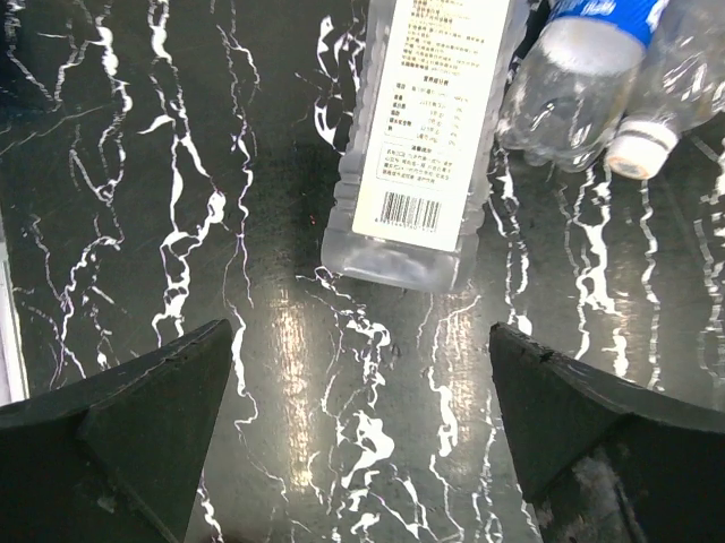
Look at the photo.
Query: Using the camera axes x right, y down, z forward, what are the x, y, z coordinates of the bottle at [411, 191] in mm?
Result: [23, -40, 211]
